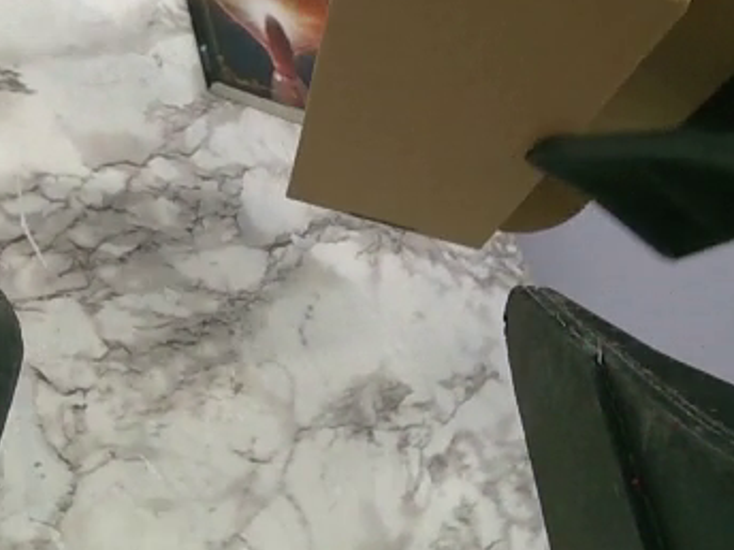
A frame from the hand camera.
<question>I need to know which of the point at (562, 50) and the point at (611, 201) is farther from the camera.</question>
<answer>The point at (611, 201) is further.</answer>
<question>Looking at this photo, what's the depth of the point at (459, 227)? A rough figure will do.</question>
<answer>About 0.36 m from the camera.</answer>
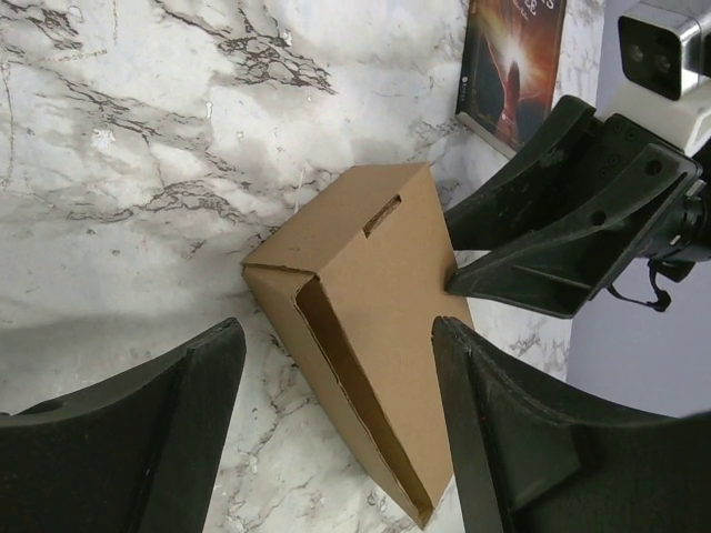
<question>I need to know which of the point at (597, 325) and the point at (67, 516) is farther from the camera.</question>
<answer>The point at (597, 325) is further.</answer>
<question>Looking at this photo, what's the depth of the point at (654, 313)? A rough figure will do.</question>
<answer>About 0.63 m from the camera.</answer>
